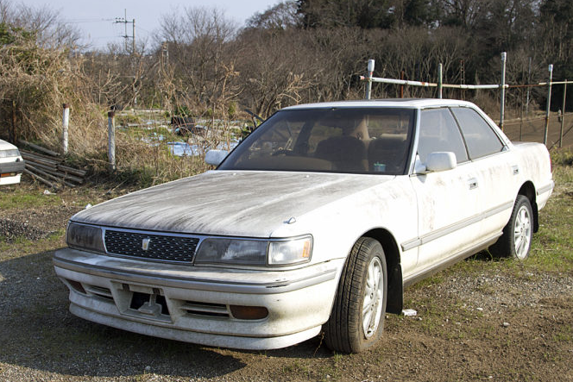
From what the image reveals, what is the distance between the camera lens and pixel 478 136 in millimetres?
5062

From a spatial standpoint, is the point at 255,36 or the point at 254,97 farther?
the point at 255,36

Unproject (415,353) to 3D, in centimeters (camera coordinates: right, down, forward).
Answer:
(77, 96, 345)

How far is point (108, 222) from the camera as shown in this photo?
11.1 ft

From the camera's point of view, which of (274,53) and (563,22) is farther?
(563,22)

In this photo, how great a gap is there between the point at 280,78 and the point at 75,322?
69.5 feet

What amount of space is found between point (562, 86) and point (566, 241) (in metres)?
35.1

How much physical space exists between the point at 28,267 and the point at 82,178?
16.4 feet

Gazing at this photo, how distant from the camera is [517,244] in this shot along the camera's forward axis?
215 inches

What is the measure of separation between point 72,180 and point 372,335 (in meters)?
8.09

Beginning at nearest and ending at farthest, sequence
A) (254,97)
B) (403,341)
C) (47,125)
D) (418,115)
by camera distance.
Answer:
(403,341), (418,115), (47,125), (254,97)

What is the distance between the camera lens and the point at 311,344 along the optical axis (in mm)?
3552

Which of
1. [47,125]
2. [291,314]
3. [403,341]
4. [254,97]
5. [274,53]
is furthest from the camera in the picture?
[274,53]

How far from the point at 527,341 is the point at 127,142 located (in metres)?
7.94

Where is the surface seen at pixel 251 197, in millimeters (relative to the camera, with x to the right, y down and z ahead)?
(-213, 37, 3554)

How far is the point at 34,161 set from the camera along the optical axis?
1101 centimetres

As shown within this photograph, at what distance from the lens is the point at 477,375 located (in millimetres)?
3149

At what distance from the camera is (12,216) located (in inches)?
304

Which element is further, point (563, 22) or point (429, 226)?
point (563, 22)

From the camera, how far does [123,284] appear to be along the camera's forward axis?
318cm

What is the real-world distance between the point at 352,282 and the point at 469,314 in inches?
52.9

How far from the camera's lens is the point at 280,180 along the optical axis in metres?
4.00

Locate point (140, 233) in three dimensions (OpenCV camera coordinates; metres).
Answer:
(-0.81, 0.23, 3.22)
